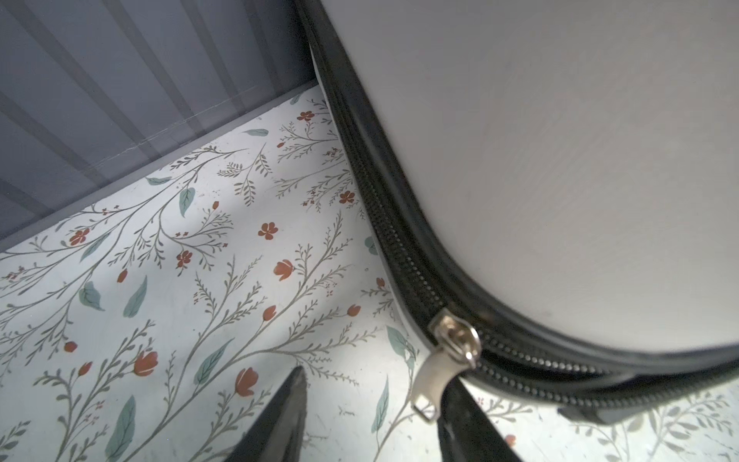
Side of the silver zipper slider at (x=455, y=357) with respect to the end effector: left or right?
The answer is right.
